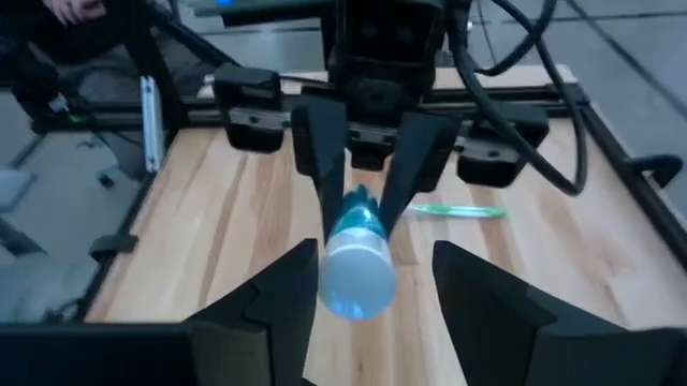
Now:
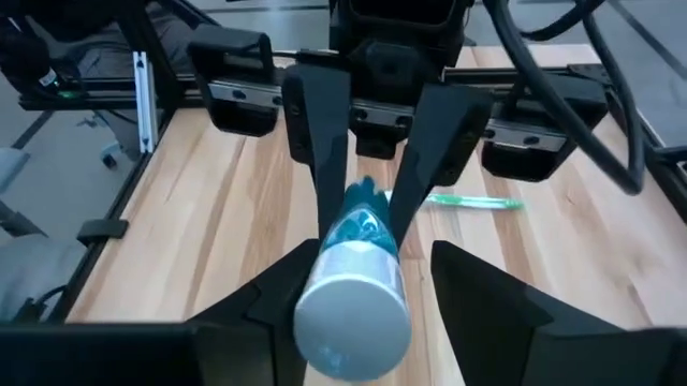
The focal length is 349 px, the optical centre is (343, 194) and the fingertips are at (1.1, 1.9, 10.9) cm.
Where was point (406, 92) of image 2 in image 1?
[390, 116]
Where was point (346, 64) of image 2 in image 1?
[342, 96]
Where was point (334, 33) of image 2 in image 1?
[332, 70]
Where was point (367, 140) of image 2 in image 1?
[360, 156]
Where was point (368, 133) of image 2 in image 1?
[361, 150]
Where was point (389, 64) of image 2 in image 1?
[376, 95]
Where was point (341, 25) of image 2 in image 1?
[337, 64]
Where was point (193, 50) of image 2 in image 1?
[217, 86]
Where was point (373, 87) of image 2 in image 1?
[363, 112]
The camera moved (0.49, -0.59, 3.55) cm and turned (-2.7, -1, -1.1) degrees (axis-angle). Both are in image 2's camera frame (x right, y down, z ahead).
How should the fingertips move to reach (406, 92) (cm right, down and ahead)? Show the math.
Match in image 1: (390, 116)
Lens distortion: small
With the camera's turn undone = (390, 116) rotated by (2.7, 1, 1.1) degrees = (398, 99)
Disparity in x = 398 − 406 = -8 px, too small to triangulate
Depth ≈ 16.1 cm
Right of the camera = (x − centre x) × depth ÷ focal length = (406 − 343) × 16.1 ÷ 349 = 2.9 cm
Down from the camera = (y − centre y) × depth ÷ focal length = (92 − 194) × 16.1 ÷ 349 = -4.7 cm
Offset = (right, down, depth) − fingertips = (2.9, -4.7, 16.1) − (1.1, 1.9, 10.9) = (1.8, -6.6, 5.2) cm
Is that point where the fingertips would close? no
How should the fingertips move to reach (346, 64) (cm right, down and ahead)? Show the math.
Match in image 1: (342, 96)
Lens distortion: small
With the camera's turn undone = (342, 96) rotated by (2.7, 1, 1.1) degrees = (350, 78)
Disparity in y = 78 − 64 = 14 px
Pixels from centre = 78 − 194 = -116 px
Depth = (focal length × move down − pixels from centre × move ahead) ÷ disparity = (349 × (-0.59) − (-116) × 3.55) ÷ 14 = (-205.91 − (-411.8)) ÷ 14 = 205.89 ÷ 14 = 14.7 cm
Right of the camera = (x − centre x) × depth ÷ focal length = (346 − 343) × 14.7 ÷ 349 = 0.1 cm
Down from the camera = (y − centre y) × depth ÷ focal length = (64 − 194) × 14.7 ÷ 349 = -5.5 cm
Offset = (right, down, depth) − fingertips = (0.1, -5.5, 14.7) − (1.1, 1.9, 10.9) = (-1.0, -7.4, 3.8) cm
Is that point where the fingertips would close? no
